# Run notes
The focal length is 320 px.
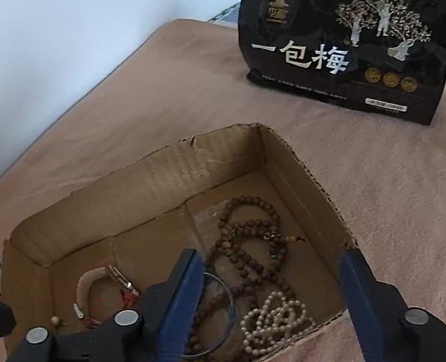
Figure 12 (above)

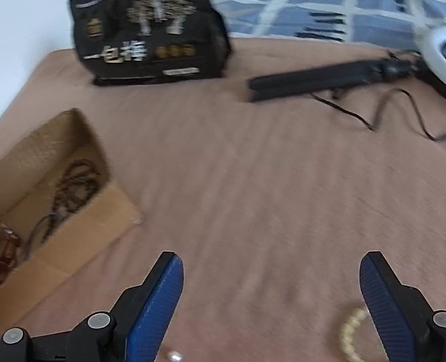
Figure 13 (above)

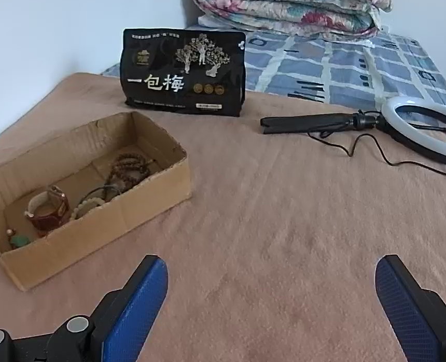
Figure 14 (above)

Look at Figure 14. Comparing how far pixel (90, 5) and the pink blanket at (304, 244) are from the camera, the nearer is the pink blanket at (304, 244).
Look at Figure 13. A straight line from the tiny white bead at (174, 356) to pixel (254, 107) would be 27.9 cm long.
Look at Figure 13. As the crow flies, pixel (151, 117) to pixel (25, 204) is 20.5 cm.
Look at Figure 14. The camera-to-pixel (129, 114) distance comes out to 46.7 cm.
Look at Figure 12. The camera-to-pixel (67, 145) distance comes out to 39.7 cm.
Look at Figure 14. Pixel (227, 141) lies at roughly 51.0 cm from the camera.
